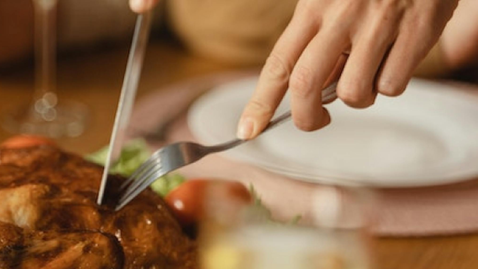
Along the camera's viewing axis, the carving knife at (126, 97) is 88 cm out.
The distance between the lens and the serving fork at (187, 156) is 84 cm.
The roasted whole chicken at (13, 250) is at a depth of 80 cm.
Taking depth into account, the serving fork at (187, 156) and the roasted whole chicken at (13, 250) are 12 cm apart.
